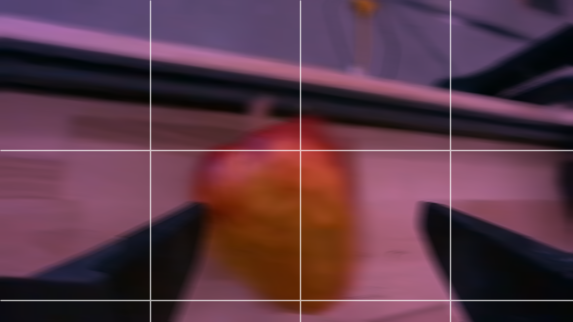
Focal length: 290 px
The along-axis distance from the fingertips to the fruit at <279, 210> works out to 0.6 inches.
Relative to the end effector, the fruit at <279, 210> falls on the left.
